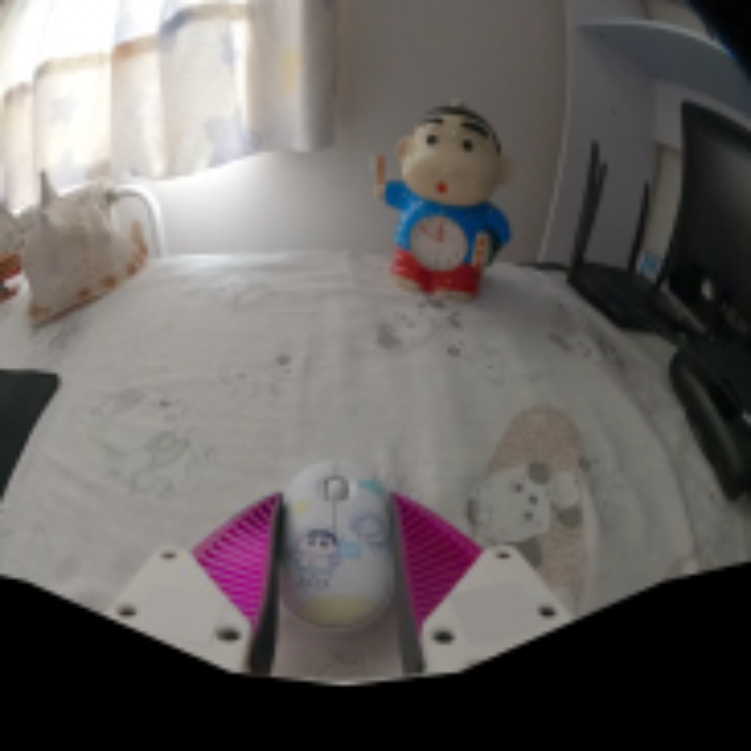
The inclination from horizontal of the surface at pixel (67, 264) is 87 deg.
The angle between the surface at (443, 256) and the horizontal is 88 deg.
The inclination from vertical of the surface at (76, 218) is 40 deg.
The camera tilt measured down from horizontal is 42 deg.
